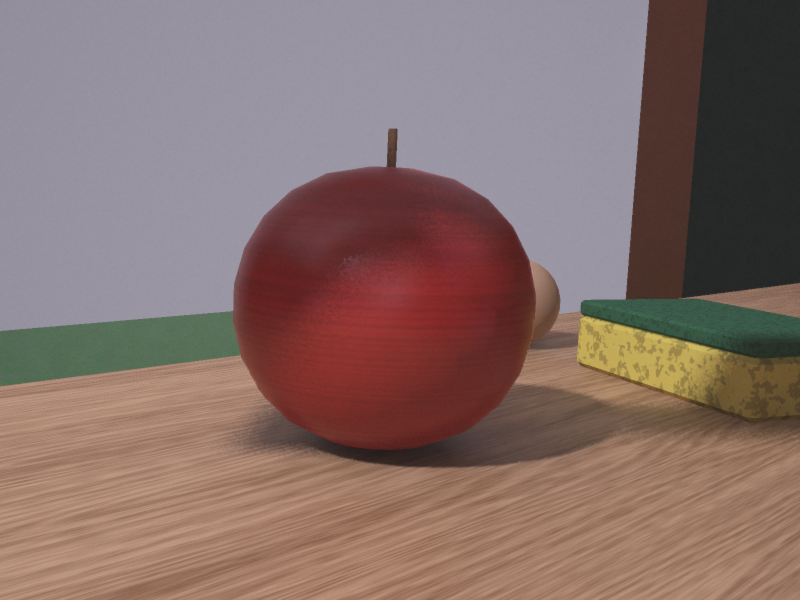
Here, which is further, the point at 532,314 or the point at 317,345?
the point at 532,314

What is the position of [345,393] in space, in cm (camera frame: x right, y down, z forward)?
(-1.3, 2.2, 21.9)

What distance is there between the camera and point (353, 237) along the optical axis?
21.7cm

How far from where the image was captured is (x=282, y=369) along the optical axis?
0.224 metres

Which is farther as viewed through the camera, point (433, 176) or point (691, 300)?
point (691, 300)

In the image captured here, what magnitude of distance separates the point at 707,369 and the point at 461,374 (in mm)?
127

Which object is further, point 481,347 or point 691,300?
point 691,300

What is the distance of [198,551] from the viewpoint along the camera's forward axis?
0.578 feet

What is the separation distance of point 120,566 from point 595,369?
241 mm

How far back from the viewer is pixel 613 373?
1.175 ft

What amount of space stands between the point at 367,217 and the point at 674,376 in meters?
0.157

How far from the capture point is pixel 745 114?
2082 mm

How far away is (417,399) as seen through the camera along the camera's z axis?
0.722 ft

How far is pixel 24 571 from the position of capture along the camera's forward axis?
16.4 centimetres

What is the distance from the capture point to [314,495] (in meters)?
0.210

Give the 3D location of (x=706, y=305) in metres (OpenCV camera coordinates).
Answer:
(0.125, 0.002, 0.379)

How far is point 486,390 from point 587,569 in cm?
6.2

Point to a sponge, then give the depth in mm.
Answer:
(698, 353), 316 mm
